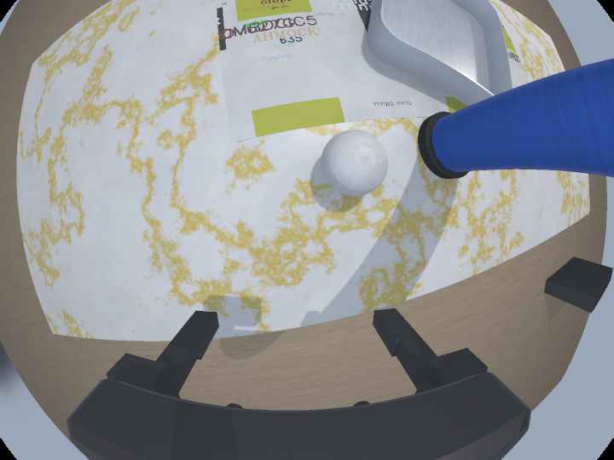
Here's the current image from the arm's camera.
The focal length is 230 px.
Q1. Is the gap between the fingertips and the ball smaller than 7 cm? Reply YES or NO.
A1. NO.

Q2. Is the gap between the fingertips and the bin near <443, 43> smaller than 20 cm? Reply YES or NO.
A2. NO.

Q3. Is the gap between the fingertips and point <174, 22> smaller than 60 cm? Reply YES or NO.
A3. YES.

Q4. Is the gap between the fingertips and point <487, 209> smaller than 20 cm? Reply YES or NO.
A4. NO.

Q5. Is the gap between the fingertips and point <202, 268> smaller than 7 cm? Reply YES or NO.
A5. NO.

